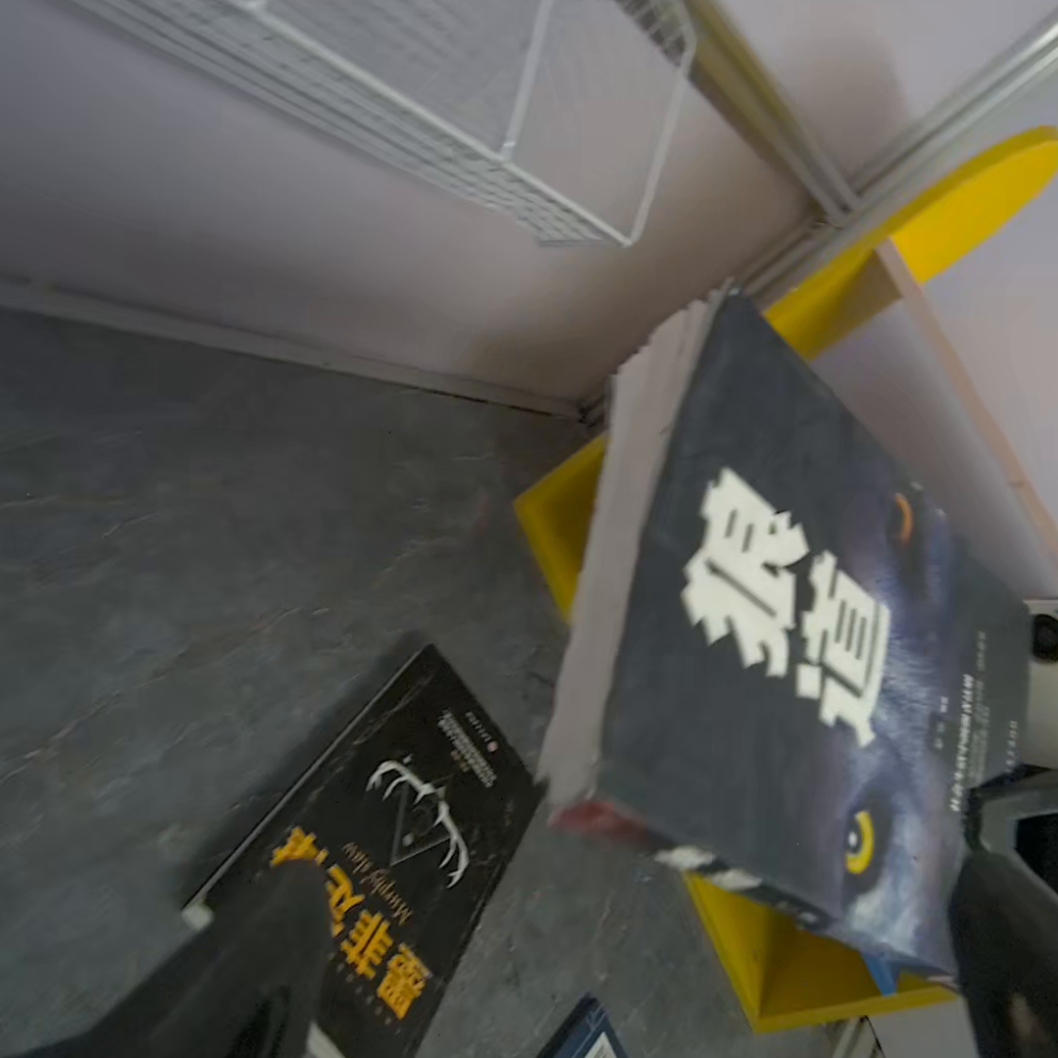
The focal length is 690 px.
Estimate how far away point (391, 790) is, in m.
0.441
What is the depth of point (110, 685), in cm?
36.5
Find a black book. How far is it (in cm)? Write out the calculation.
Pixel: (406, 812)
Endpoints: (297, 782), (469, 939)
Apparent size = sqrt((469 - 297)^2 + (939 - 782)^2) = 233 px
Physical size: about 14.8 cm
Depth = focal length * physical size / apparent size = 690 * 14.8 / 233 = 43.8 cm
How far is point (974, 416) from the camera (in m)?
0.480
